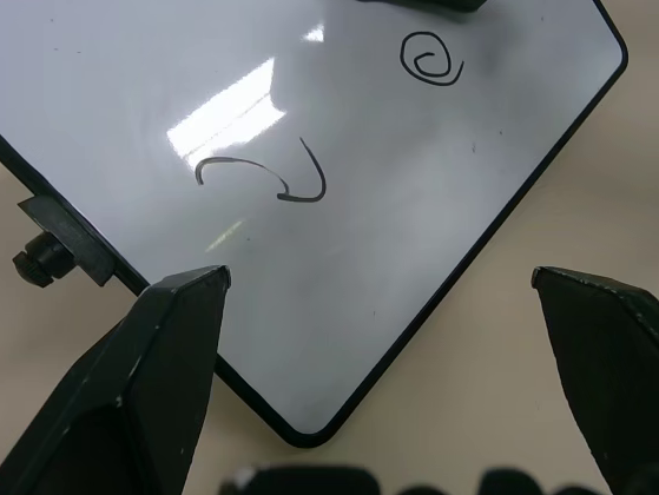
What's the distance from my viewpoint to the point at (x=156, y=261) in mm?

153 mm

Compare the depth of the small spiral near (x=432, y=58) and the curly squiggle near (x=303, y=199); which is closer to the camera?

The curly squiggle

What is the distance between the camera and the point at (x=254, y=191) in mm?

167 mm

Who is nearer to the camera, the point at (x=466, y=277) or the point at (x=261, y=63)?

The point at (x=261, y=63)

